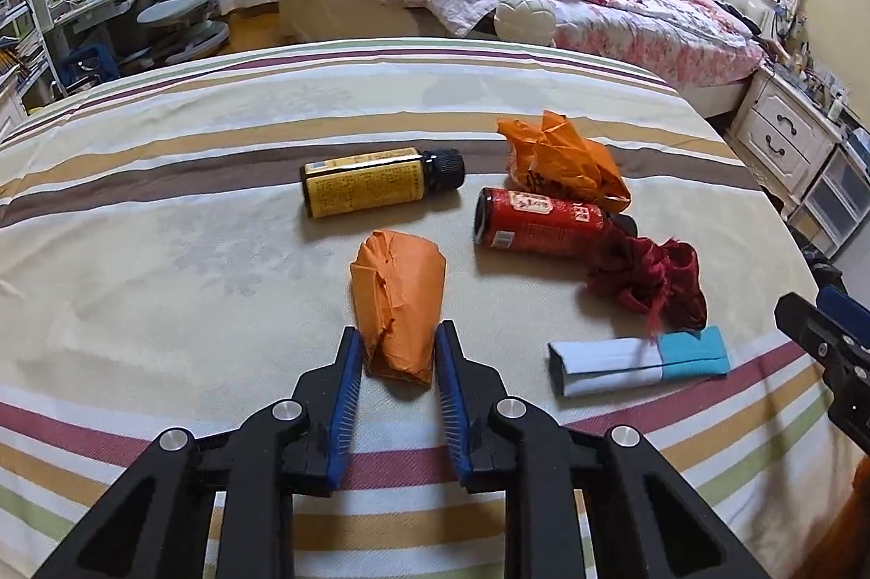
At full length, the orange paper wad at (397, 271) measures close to 0.050 m.
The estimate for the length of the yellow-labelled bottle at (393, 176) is 0.070 m.
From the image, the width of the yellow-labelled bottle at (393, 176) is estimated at 0.023 m.
